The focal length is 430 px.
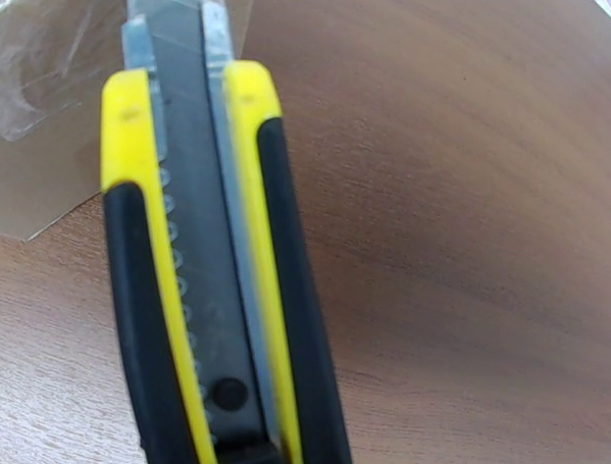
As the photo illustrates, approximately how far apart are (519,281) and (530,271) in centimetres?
1.5

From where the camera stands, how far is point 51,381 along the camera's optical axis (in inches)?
7.23

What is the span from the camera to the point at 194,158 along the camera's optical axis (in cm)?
6.4

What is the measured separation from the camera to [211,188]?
6.4 centimetres

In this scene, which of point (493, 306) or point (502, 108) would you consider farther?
point (502, 108)

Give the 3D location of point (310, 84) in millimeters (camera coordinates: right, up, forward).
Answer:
(4, 90, 251)

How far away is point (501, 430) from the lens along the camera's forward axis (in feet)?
0.84

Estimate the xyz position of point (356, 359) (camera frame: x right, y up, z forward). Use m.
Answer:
(0.029, -0.071, 0.233)

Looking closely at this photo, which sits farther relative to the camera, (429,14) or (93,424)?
(429,14)

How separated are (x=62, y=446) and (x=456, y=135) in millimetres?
311

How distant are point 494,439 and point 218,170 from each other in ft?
0.94

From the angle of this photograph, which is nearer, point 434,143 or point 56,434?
point 56,434

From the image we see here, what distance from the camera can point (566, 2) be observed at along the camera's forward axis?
382mm

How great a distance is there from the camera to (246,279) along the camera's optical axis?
6.3 cm

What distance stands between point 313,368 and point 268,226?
22 mm

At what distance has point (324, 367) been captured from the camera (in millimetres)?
61

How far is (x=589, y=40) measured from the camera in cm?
38.0

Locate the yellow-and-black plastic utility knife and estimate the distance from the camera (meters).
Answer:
[205, 278], 0.063 meters
